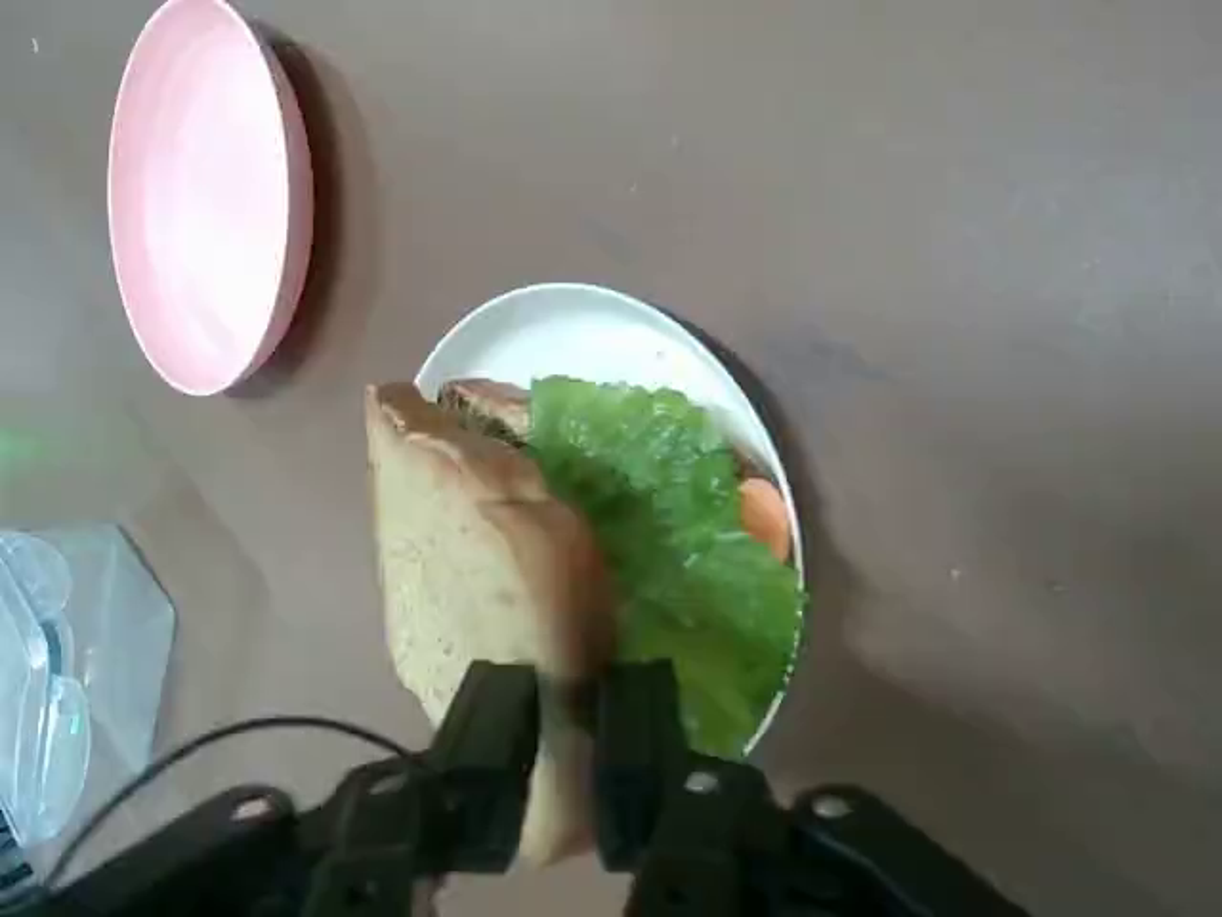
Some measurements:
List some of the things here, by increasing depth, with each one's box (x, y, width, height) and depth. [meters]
1. orange carrot slice: [739, 478, 51, 84]; 0.206 m
2. green lettuce leaf: [529, 376, 275, 381]; 0.212 m
3. white plate: [416, 283, 390, 300]; 0.257 m
4. pink bowl: [109, 0, 204, 395]; 0.409 m
5. clear plastic container: [0, 525, 174, 325]; 0.466 m

